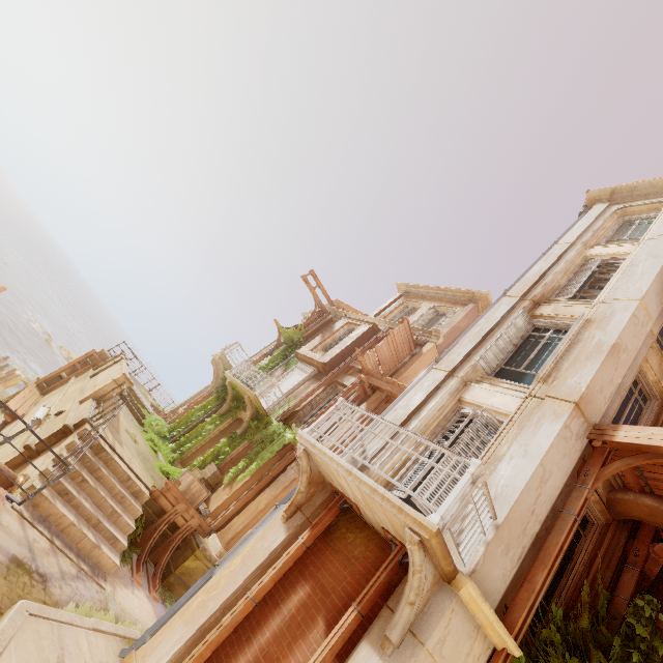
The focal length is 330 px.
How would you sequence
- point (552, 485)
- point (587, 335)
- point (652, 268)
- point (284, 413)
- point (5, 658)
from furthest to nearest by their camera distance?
point (284, 413), point (652, 268), point (587, 335), point (552, 485), point (5, 658)

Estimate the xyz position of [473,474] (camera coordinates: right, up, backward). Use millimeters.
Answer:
(1922, -1936, -4473)

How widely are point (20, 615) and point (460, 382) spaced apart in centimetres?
861

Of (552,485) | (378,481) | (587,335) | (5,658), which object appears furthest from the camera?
(587,335)

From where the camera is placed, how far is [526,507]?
5.25 metres

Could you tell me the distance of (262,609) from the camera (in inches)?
216

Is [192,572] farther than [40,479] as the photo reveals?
Yes

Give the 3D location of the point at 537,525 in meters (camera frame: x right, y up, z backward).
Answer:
(3.27, -3.09, -5.27)

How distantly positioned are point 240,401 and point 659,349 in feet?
51.6

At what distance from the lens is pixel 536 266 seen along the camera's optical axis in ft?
37.2

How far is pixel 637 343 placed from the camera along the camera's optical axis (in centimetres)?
750

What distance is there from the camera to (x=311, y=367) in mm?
18031

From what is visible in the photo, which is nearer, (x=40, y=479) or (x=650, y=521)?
(x=650, y=521)

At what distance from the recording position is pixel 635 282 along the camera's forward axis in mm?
8539

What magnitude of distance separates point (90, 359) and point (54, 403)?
714 cm

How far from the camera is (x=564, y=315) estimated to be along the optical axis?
8.98 meters

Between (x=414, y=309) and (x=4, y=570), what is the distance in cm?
1918

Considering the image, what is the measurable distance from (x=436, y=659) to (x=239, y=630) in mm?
3179

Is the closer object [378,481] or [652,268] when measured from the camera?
[378,481]

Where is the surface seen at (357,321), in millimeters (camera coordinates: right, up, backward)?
(1583, 590, -19859)

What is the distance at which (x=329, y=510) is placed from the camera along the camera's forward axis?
6012 mm

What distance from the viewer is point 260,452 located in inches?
535

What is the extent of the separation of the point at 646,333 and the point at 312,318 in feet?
55.4
